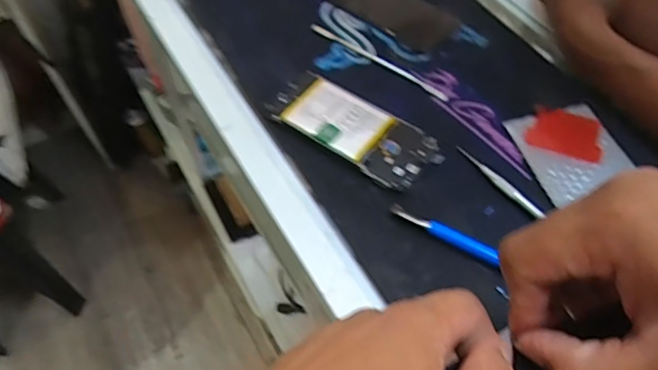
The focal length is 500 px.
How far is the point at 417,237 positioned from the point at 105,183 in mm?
1545

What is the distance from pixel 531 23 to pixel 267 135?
0.328m

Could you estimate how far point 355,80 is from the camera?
51.5cm

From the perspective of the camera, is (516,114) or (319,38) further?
(319,38)

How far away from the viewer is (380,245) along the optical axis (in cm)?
41.0

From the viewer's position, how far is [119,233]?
1.532 meters

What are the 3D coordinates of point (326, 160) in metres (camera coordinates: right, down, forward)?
(-0.002, -0.023, 0.456)

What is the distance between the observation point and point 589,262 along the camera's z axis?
193mm

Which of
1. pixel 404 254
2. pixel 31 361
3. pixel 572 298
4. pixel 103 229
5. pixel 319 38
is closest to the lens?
pixel 572 298

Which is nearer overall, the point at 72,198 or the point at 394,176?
the point at 394,176

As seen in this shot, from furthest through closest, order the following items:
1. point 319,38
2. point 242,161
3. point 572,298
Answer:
point 319,38 > point 242,161 > point 572,298

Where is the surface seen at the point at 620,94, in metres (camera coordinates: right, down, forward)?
(0.273, -0.085, 0.469)

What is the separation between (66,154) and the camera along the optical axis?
166.3 centimetres

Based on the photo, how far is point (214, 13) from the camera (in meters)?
0.577

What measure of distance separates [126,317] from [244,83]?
116.5cm

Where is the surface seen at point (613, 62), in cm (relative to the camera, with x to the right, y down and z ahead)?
(26.2, -11.3, 46.1)

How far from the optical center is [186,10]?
0.578 m

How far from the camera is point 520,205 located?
0.427 metres

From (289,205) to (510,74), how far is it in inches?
10.58

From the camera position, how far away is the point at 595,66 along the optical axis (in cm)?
47.9

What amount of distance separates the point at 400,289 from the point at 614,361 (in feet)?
0.687

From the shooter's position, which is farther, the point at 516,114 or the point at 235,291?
the point at 235,291

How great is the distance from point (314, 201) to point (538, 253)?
260mm
